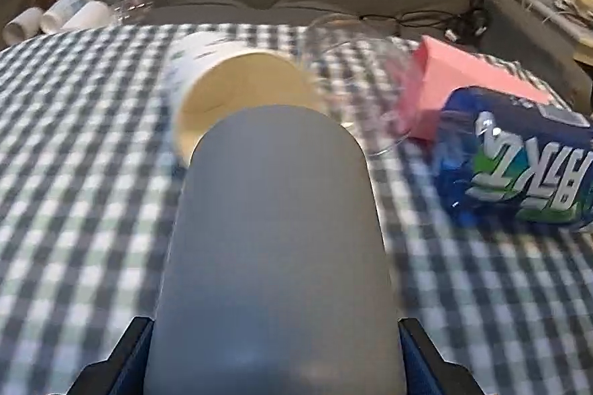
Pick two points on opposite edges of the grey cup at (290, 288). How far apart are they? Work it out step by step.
Real size ≈ 6.0 cm
Opposite edges: (164, 269), (396, 304)
Size in pixels = √((396 - 164)² + (304 - 269)²) = 235 px
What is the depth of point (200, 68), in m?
0.176
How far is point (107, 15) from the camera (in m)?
0.825
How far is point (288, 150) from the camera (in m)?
0.120
